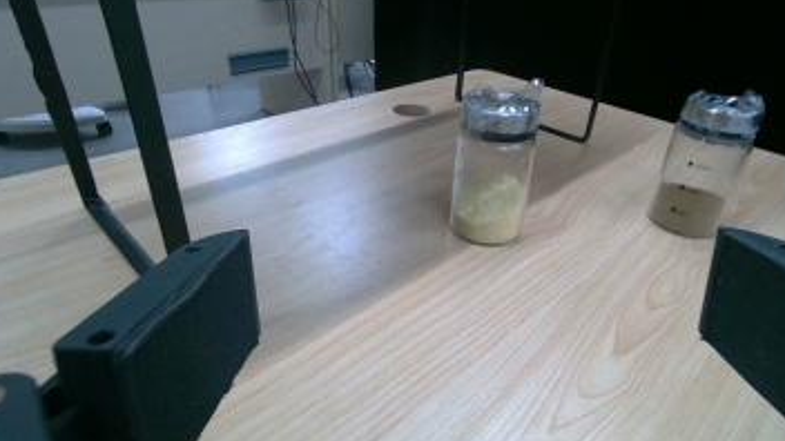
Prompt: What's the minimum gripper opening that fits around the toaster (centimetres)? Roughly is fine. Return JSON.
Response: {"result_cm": null}

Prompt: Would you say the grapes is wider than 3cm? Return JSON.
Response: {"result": null}

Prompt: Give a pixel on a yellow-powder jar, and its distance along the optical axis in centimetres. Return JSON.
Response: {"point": [493, 165], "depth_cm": 38}

